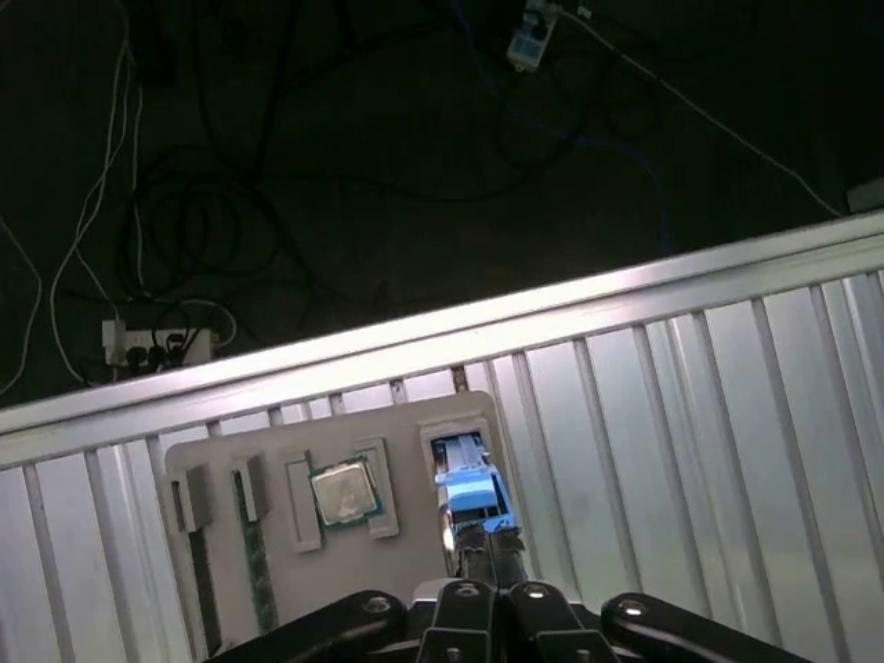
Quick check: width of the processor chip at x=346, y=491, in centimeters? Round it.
~4 cm
